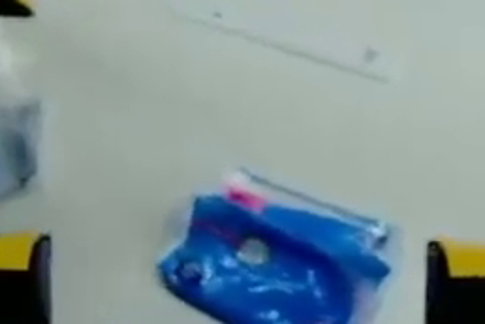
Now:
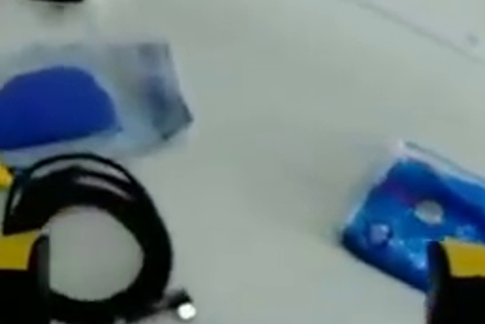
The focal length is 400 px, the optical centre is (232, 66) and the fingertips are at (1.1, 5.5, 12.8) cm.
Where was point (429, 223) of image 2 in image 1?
[251, 264]
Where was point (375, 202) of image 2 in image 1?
[193, 242]
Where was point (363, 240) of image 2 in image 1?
[178, 282]
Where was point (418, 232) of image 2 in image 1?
[243, 273]
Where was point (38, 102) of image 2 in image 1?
out of view
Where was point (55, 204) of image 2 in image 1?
out of view
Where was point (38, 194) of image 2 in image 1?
out of view
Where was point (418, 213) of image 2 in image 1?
[240, 254]
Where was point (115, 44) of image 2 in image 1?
[5, 107]
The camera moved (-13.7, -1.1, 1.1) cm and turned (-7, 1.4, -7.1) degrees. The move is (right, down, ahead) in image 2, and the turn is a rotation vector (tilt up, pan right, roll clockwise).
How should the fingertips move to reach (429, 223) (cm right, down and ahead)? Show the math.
Same point in image 1: (251, 264)
Lens distortion: too large to triangulate
Depth ≈ 22.8 cm
Right of the camera ≈ 13.1 cm
Down from the camera ≈ 10.4 cm
Offset = (right, down, depth) − fingertips = (13.1, 10.4, 22.8) − (1.1, 5.5, 12.8) = (12.0, 4.9, 10.0) cm
Would closing now pinch that exact spot? no
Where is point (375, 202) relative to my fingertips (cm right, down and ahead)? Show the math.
Same point in image 1: (193, 242)
Lens distortion: too large to triangulate
Depth ≈ 23.9 cm
Right of the camera ≈ 9.3 cm
Down from the camera ≈ 8.9 cm
Offset = (right, down, depth) − fingertips = (9.3, 8.9, 23.9) − (1.1, 5.5, 12.8) = (8.2, 3.4, 11.1) cm
Would closing now pinch that exact spot? no
